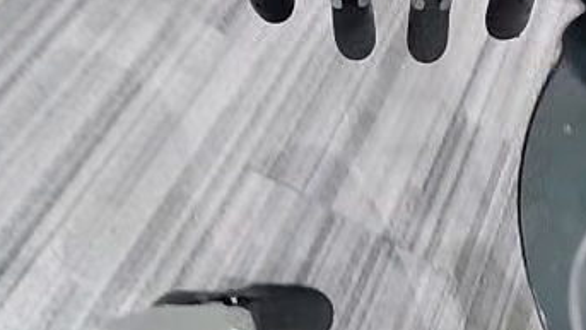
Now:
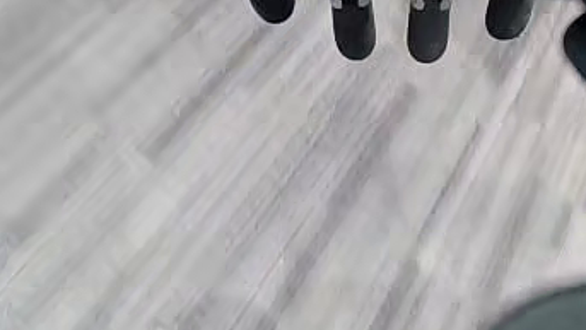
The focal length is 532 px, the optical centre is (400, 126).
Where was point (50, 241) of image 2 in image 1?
[148, 99]
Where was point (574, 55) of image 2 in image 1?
on the gripper
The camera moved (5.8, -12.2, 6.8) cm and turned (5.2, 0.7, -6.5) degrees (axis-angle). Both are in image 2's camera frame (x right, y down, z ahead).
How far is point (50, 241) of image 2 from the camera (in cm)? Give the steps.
Same point in image 1: (148, 99)
Lens distortion: small
With the camera's turn undone = (148, 99) rotated by (-5.2, -0.7, 6.5) degrees = (143, 118)
Shift in y = 118 - 241 = -123 px
Pixels from centre = 118 - 126 = -8 px
Depth = (focal length * move down - pixels from centre * move ahead) / shift = (532 * (-12.2) - (-8) * 6.8) / (-123) = (-6490.4 - (-54.4)) / (-123) = -6436 / (-123) = 52.3 cm
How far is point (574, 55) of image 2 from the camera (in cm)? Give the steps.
Same point in image 1: it moves with the camera, so can't triangulate
Depth by eye ≈ 7.6 cm
